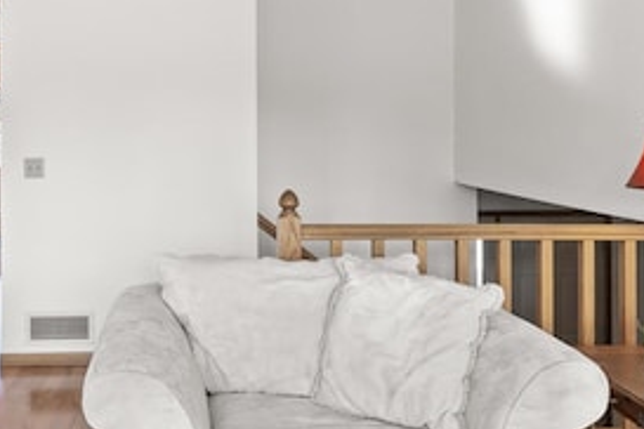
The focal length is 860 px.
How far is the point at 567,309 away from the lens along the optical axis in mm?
6541

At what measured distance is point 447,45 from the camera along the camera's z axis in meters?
6.75

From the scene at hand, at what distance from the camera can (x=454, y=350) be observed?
8.61ft

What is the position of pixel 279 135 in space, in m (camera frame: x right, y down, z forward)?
(-0.33, -0.61, 6.57)

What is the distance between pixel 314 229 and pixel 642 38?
1.71 m

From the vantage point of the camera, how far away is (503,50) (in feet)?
18.8

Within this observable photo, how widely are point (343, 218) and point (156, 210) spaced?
213cm

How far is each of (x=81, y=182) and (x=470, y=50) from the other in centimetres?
309

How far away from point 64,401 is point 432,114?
3.73 meters

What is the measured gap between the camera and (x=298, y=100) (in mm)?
6574

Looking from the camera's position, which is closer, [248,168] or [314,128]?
[248,168]

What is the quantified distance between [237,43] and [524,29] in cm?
178

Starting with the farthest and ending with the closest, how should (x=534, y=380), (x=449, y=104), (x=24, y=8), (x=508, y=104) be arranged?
(x=449, y=104) > (x=508, y=104) > (x=24, y=8) > (x=534, y=380)

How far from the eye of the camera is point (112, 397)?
214cm

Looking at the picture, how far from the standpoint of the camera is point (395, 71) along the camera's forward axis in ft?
21.9

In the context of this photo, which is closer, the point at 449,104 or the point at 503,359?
the point at 503,359

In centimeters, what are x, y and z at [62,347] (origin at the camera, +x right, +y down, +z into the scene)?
(-147, 76, 481)

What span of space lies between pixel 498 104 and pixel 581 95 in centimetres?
123

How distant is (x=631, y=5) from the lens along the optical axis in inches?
161

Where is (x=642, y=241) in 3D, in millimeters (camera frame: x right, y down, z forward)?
(1339, 102, 3907)

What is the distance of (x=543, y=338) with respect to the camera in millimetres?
2553

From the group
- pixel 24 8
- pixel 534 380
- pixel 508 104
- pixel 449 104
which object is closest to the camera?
pixel 534 380

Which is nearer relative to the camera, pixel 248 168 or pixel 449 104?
pixel 248 168
